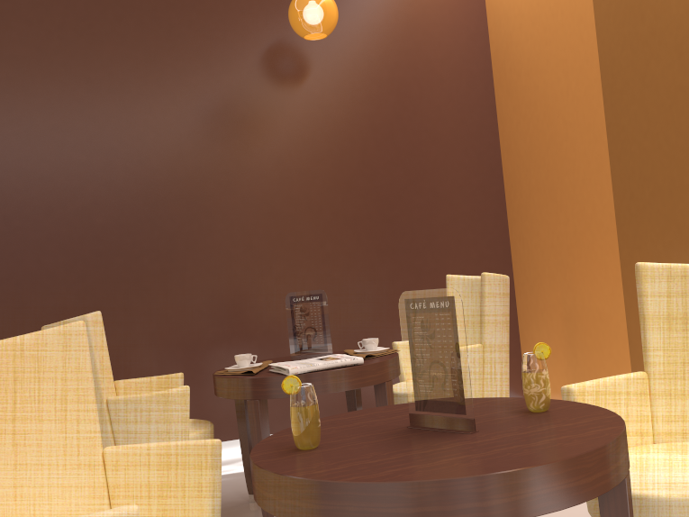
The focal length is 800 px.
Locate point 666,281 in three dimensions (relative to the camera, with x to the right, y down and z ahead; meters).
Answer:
(1.01, 0.07, 2.47)

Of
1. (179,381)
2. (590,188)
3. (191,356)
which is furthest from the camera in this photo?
(191,356)

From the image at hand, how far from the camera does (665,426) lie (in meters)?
2.42

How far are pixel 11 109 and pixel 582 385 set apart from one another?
151 inches

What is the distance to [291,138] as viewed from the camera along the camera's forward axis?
5266 millimetres

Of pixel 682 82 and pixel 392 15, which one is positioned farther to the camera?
pixel 392 15

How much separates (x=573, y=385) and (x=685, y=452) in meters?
0.36

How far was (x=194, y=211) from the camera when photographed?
5095 mm

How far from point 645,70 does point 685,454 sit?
2009mm

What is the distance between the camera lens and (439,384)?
6.23 ft

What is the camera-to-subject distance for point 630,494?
1.69m

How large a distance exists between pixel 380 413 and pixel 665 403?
918mm

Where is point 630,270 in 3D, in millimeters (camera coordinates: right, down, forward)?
(1415, 60, 3916)

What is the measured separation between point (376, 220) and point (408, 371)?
11.2ft

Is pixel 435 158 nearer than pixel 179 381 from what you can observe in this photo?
No

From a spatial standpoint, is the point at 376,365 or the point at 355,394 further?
the point at 355,394

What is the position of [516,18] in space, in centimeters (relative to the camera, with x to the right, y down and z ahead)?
(109, -152, 503)

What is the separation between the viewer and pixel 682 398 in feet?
7.92

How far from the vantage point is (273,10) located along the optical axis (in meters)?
5.28

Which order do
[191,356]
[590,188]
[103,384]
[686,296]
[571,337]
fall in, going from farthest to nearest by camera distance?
[191,356] → [571,337] → [590,188] → [103,384] → [686,296]

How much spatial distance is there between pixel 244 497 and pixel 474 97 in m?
3.08

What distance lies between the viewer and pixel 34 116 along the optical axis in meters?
4.83

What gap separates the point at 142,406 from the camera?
3234mm
